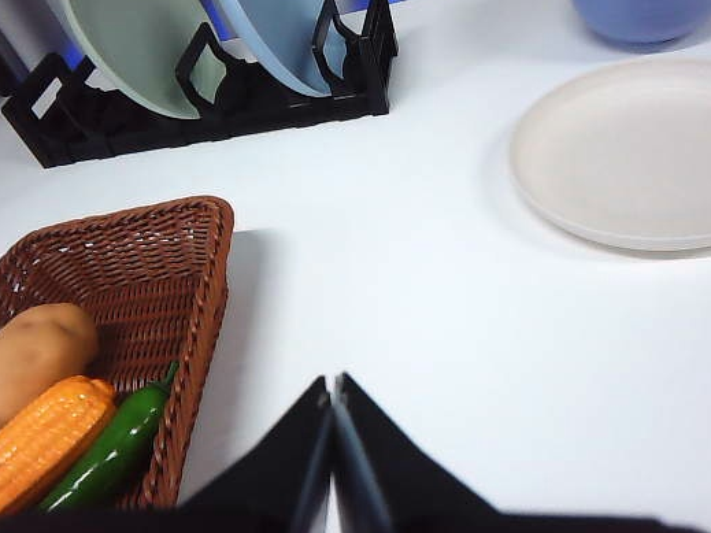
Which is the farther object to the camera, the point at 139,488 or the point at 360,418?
the point at 139,488

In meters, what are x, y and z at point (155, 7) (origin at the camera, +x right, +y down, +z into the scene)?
(-0.207, -0.268, 0.638)

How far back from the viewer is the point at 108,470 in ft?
1.132

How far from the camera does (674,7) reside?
0.500 metres

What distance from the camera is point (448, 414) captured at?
0.364 meters

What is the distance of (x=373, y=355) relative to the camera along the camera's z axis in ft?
1.333

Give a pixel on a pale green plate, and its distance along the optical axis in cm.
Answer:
[132, 21], 61.2 cm

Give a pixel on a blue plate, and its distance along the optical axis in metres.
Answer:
(276, 7), 0.584 metres

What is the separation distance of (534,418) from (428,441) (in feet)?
0.200

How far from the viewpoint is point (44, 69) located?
678 millimetres

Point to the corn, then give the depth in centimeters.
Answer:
[15, 466], 34.3 centimeters

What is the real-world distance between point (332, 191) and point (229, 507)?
469mm

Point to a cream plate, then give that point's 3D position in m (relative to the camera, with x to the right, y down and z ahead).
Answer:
[645,151], at (0.213, -0.085, 0.465)

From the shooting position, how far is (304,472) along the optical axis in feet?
0.288

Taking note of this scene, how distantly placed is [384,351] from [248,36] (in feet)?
0.923

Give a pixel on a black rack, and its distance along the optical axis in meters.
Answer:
[214, 96], 0.642 meters

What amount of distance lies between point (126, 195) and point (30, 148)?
6.00 inches

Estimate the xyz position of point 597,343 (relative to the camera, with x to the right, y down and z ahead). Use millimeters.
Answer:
(143, 46, 372)

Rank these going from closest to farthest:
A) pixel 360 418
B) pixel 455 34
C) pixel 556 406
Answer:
pixel 360 418 → pixel 556 406 → pixel 455 34

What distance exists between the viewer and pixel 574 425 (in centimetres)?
34.2

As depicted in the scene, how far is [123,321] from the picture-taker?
0.463 m

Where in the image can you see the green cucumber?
(111, 450)

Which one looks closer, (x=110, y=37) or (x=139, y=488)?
(x=139, y=488)
